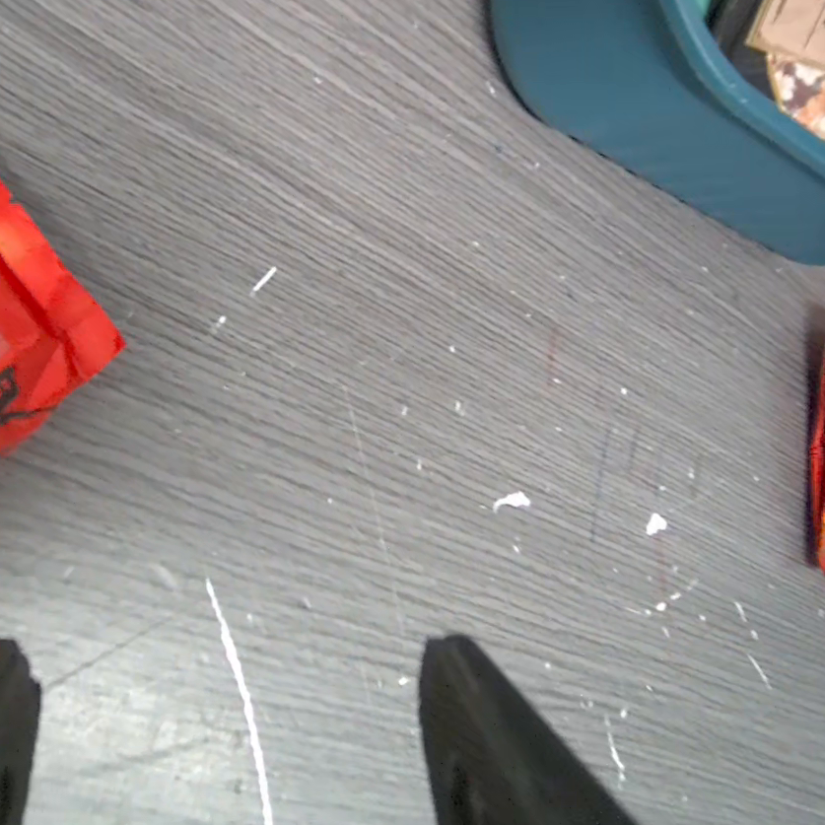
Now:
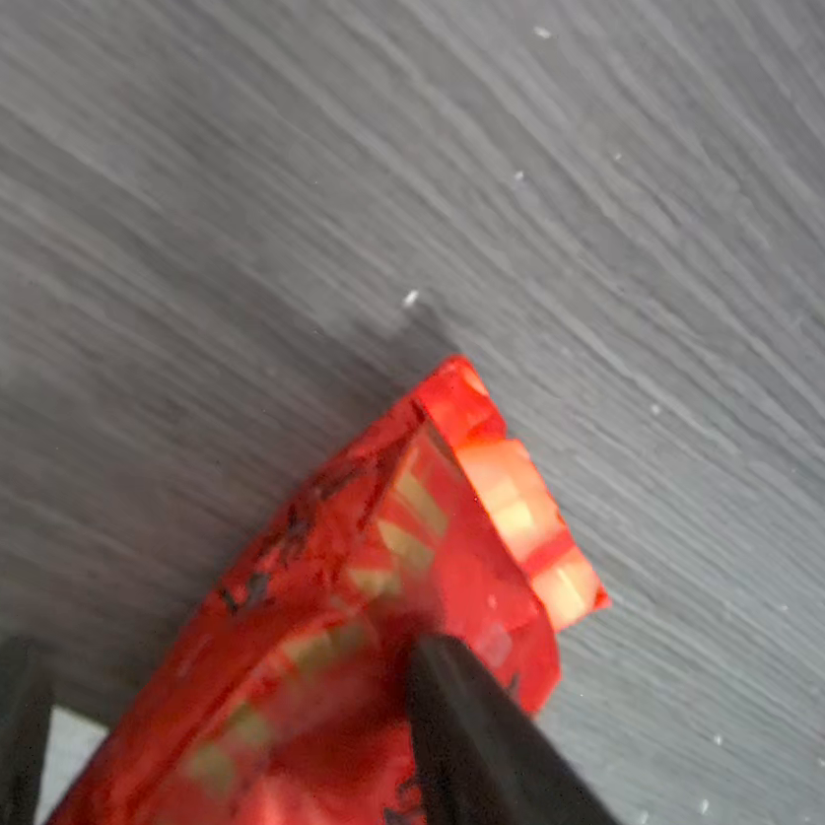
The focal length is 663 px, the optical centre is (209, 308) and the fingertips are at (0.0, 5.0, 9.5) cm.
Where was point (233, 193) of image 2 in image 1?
out of view
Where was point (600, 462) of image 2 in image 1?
[283, 116]
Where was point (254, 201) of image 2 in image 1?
out of view
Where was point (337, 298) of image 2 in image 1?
out of view
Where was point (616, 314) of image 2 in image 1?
[265, 10]
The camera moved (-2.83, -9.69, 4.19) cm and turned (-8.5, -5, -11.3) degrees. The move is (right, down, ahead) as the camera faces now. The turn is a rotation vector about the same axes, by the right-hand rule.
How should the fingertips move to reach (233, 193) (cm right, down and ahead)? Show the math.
Match in image 1: out of view, so can't triangulate
Depth ≈ 9.5 cm
Right of the camera ≈ 0.3 cm
Down from the camera ≈ -1.5 cm
From the fingertips = (right, down, depth) - fingertips = (0.3, -1.5, 9.5) - (0.0, 5.0, 9.5) = (0.3, -6.5, 0.0) cm
Between the fingers? no
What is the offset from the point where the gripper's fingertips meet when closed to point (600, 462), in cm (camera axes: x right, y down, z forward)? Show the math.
Match in image 1: (283, 116)
Lens distortion: small
With the camera's turn undone = (283, 116) rotated by (8.5, 5, 11.3) degrees = (397, 26)
Disparity in y = 26 - 462 = -436 px
Pixels from centre = 26 - 308 = -282 px
Depth = (focal length * move down - pixels from centre * move ahead) / disparity = (663 * (-9.69) - (-282) * 4.19) / (-436) = (-6424.47 - (-1181.58)) / (-436) = -5242.89 / (-436) = 12.0 cm
Right of the camera ≈ 7.1 cm
Down from the camera ≈ 2.6 cm
From the fingertips = (right, down, depth) - fingertips = (7.1, 2.6, 12.0) - (0.0, 5.0, 9.5) = (7.1, -2.4, 2.5) cm
Between the fingers? no
